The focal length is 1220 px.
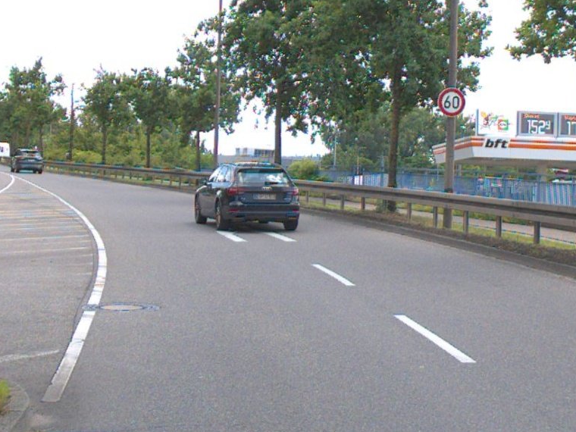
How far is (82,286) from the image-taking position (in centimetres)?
1613

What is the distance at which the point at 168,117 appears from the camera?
69.6m

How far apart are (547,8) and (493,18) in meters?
11.5

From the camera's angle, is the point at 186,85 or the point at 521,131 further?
the point at 186,85

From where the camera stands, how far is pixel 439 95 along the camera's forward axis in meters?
25.8

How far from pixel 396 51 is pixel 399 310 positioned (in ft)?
53.6

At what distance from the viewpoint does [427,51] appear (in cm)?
2911

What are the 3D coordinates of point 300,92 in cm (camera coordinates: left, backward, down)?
(-41, -4047, -392)

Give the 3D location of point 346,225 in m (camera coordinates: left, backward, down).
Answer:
(-1.41, -29.48, 0.22)

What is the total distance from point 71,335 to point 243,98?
34.3 metres

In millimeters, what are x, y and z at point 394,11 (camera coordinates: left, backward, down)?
(-2684, -30731, -4920)

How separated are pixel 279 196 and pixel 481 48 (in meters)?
8.22

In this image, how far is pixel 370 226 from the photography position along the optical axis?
29114 mm

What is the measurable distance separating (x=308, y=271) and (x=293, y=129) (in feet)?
95.3

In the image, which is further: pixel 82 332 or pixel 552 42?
pixel 552 42

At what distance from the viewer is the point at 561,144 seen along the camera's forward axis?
50695mm

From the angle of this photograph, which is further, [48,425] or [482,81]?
[482,81]

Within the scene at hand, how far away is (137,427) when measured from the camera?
7.75 metres

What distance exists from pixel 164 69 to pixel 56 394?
59.5 m

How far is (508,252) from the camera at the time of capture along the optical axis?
2010cm

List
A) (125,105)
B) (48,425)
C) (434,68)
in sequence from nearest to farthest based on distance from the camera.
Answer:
1. (48,425)
2. (434,68)
3. (125,105)

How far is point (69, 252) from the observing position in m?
21.5

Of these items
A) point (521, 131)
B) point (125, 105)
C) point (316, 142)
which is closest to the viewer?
point (316, 142)
